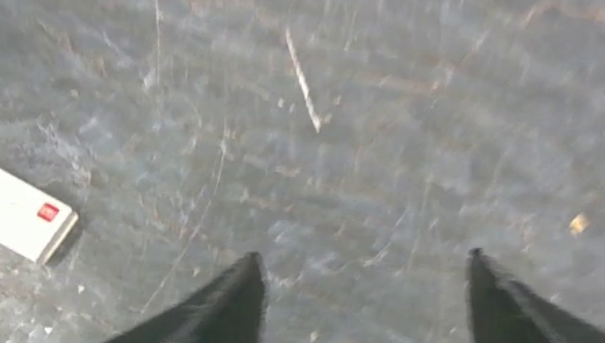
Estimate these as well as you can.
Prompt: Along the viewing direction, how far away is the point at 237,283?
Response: 121 mm.

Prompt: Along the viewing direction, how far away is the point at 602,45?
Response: 403 mm.

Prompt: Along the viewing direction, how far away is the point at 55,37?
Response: 349 mm.

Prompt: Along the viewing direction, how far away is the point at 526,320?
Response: 93 mm.

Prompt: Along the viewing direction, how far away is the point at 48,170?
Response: 325 mm.

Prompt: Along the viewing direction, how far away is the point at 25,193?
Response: 305 mm.

